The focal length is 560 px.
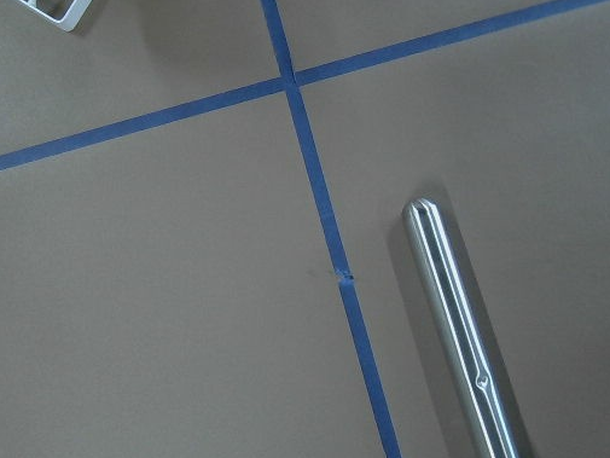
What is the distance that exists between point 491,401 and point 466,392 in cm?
1.5

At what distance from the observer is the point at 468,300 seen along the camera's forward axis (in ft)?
1.144

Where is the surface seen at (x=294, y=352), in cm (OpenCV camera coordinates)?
(-0.7, 8.1, 36.5)

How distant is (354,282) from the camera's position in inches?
14.45

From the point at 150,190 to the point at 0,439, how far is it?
0.193 meters

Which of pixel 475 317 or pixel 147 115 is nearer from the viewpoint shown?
pixel 475 317

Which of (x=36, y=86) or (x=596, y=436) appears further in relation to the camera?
(x=36, y=86)

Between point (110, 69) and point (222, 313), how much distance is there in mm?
181

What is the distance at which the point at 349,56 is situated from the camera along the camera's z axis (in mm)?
379

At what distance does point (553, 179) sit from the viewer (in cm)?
36.7

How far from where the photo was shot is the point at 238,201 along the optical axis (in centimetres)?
37.4

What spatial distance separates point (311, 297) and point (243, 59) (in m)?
0.165

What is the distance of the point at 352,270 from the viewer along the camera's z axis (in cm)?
36.8

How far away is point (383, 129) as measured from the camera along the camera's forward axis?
37.4 centimetres

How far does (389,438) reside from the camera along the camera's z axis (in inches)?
14.08

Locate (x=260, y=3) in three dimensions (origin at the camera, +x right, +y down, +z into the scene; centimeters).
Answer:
(-3.0, -15.2, 38.4)

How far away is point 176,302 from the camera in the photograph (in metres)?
0.370

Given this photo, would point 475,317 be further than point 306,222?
No

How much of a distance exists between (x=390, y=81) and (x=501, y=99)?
7.4 cm

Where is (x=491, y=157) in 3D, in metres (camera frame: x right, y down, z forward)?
(0.122, -0.047, 0.370)

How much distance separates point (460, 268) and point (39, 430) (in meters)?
0.297
